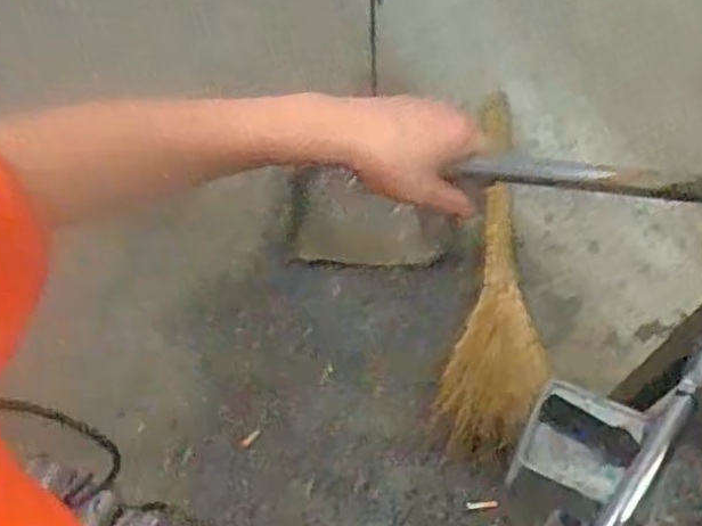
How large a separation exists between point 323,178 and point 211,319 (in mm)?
354

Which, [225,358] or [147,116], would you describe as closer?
[147,116]

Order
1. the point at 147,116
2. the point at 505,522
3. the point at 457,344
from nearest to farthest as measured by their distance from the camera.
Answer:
the point at 147,116, the point at 505,522, the point at 457,344

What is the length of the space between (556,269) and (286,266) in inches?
21.19

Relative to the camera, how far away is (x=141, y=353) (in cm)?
146.3

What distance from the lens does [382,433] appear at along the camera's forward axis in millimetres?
1428

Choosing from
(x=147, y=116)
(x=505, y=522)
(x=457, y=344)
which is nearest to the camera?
(x=147, y=116)

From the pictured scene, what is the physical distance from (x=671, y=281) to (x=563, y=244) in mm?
230

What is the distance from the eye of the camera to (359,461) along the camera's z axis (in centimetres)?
140.9

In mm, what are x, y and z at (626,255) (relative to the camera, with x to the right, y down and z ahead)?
(565, -15, 1572)

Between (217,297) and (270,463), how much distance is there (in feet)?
1.133

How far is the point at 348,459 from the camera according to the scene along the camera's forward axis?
1.410m

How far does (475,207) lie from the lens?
4.944ft

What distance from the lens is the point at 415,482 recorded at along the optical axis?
1384mm

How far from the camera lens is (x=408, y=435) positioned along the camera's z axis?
4.651 feet

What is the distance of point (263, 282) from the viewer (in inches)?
60.39

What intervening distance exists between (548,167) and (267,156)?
183mm

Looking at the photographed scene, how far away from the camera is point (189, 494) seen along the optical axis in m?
1.353

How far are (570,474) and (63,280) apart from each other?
3.609 ft

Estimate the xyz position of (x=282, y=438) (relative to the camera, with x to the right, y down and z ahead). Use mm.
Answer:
(-128, 326, 1427)

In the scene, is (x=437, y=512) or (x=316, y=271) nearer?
(x=437, y=512)

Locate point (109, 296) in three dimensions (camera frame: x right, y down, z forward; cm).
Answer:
(-47.3, 6.6, 151.8)

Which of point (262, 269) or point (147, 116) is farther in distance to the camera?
point (262, 269)
